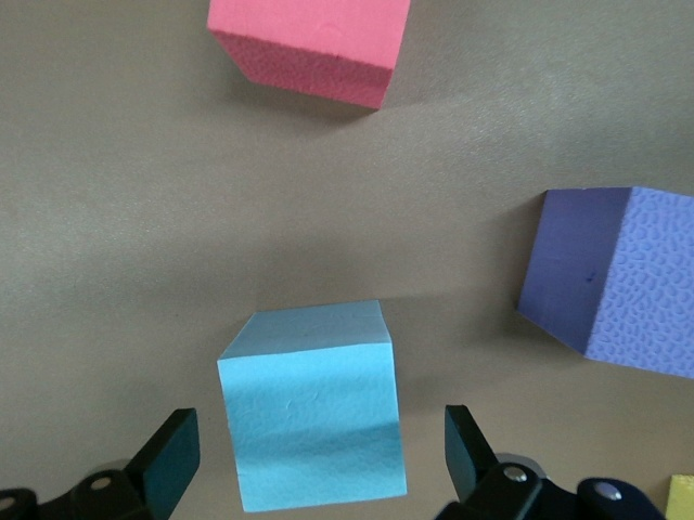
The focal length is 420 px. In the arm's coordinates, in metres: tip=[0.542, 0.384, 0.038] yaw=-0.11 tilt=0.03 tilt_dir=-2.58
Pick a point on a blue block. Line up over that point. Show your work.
Blue block: at (307, 374)
Where the gripper would land: (321, 414)
Gap right in the picture ≈ -0.003 m
Gap up in the picture ≈ 0.025 m
Picture right, in the arm's axes = (cos(yaw), sin(yaw)) = (cos(-0.11), sin(-0.11)) = (0.994, -0.110)
Picture up, in the arm's axes = (-sin(yaw), cos(yaw)) = (0.110, 0.994)
Move = gap right * picture right + gap up * picture up = -0.003 * (0.994, -0.110) + 0.025 * (0.110, 0.994) = (0.000, 0.025) m
New position = tip + move = (0.542, 0.384) + (0.000, 0.025) = (0.542, 0.409) m
Length of the move = sqrt(0.000^2 + 0.025^2) = 0.025 m
Lined up to begin with (within 0.02 m)? 0.025 >= 0.02, so no
